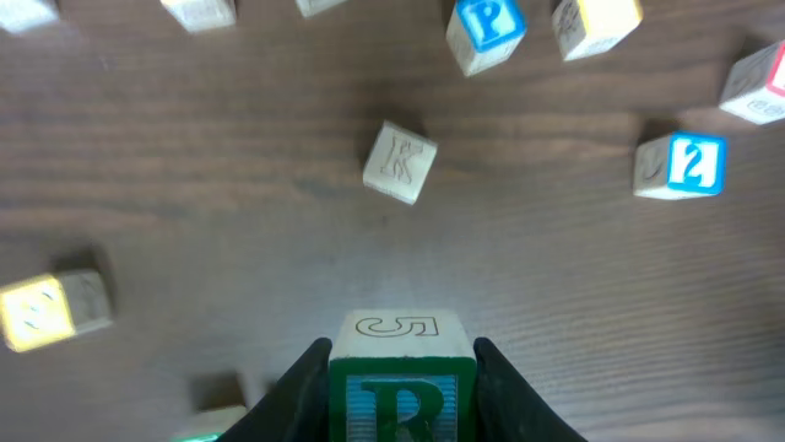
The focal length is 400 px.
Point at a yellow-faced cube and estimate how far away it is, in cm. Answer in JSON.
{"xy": [53, 306], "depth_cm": 19.3}
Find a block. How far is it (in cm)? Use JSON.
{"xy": [401, 370], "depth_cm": 7.4}
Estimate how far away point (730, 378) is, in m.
0.235
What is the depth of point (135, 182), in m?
0.226
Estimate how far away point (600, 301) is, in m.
0.234
